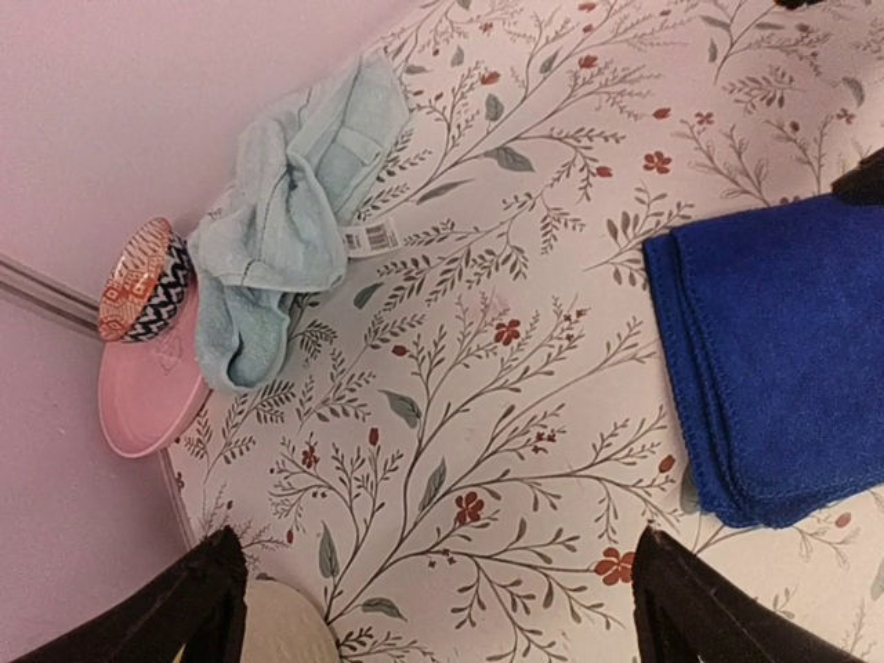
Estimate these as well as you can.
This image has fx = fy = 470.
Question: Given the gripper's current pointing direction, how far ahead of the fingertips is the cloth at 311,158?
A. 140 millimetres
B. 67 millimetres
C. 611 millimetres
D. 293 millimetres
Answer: D. 293 millimetres

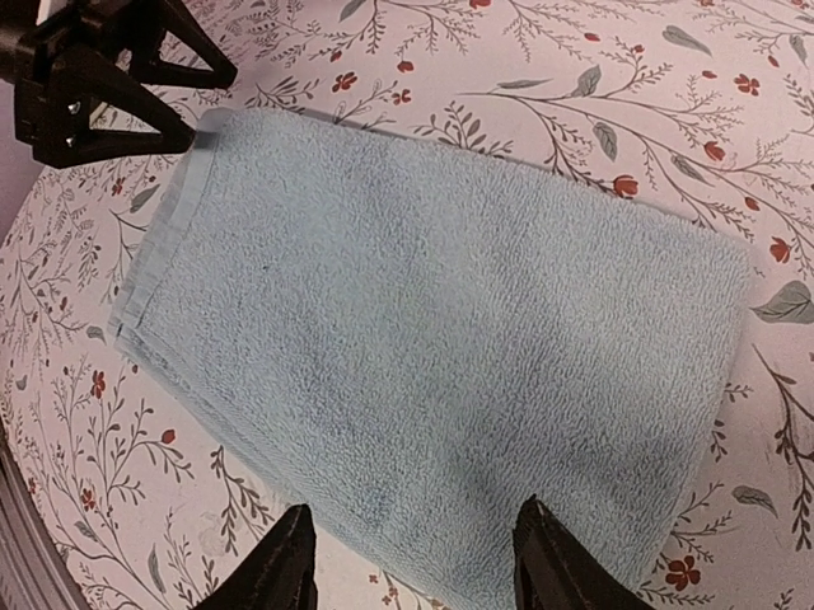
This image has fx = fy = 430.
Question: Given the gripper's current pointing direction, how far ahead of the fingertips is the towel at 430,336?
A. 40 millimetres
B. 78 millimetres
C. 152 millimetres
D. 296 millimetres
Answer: B. 78 millimetres

